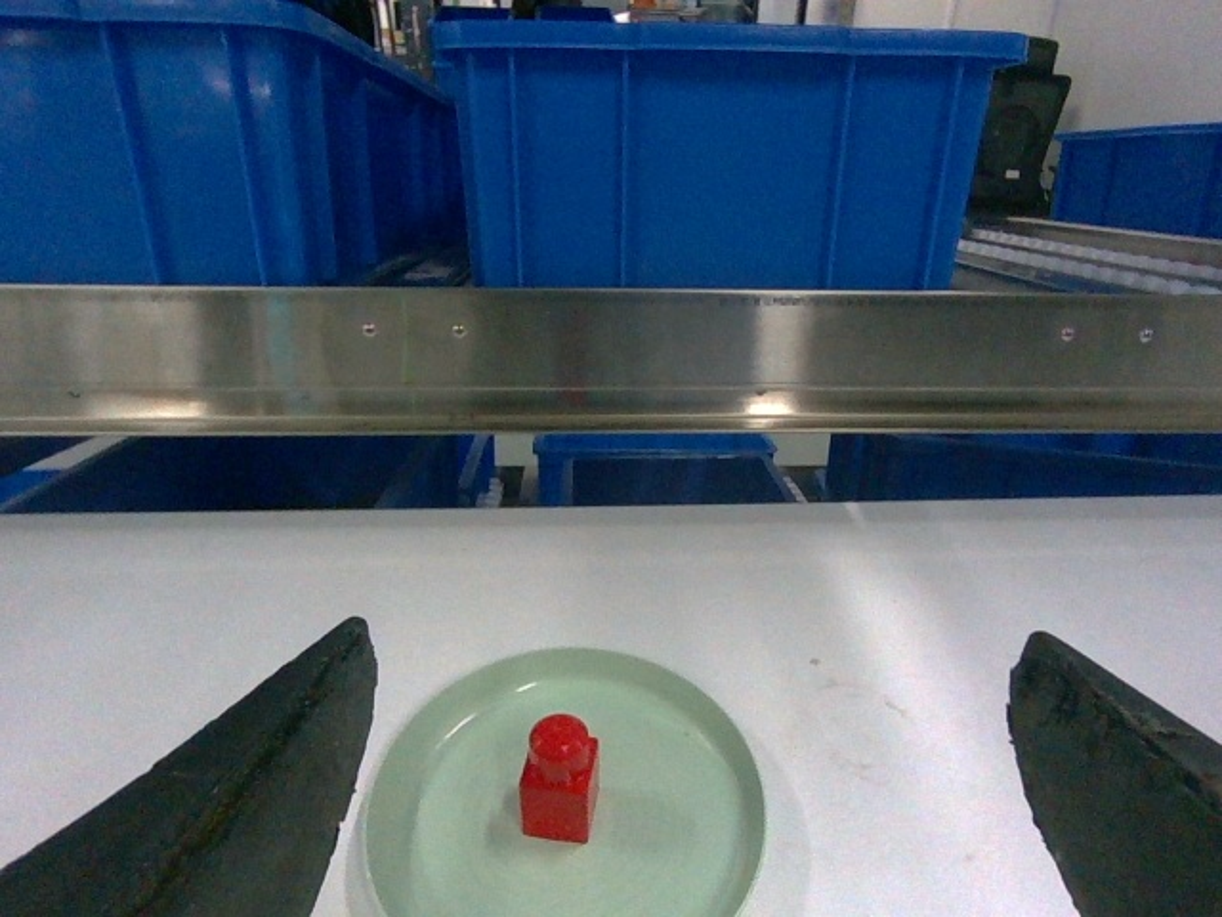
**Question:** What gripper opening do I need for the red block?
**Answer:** About 0.032 m, judging by the image.

